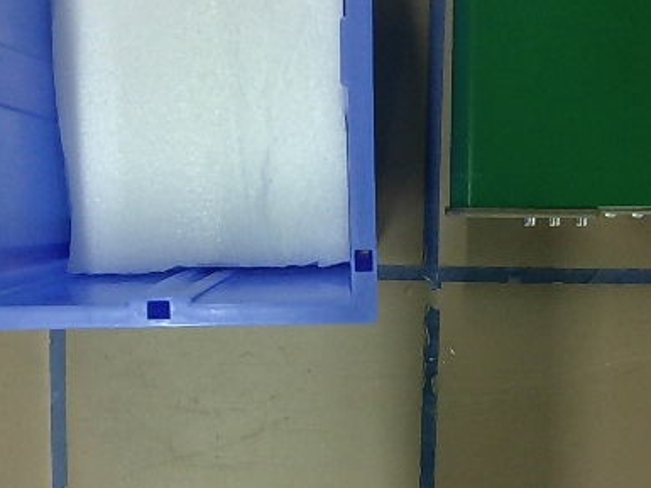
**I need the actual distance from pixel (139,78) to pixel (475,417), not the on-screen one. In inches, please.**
11.6

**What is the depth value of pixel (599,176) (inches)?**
16.3

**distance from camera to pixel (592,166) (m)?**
0.414

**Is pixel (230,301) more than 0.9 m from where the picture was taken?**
no

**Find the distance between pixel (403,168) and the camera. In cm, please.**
49.3

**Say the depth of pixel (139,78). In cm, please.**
46.2

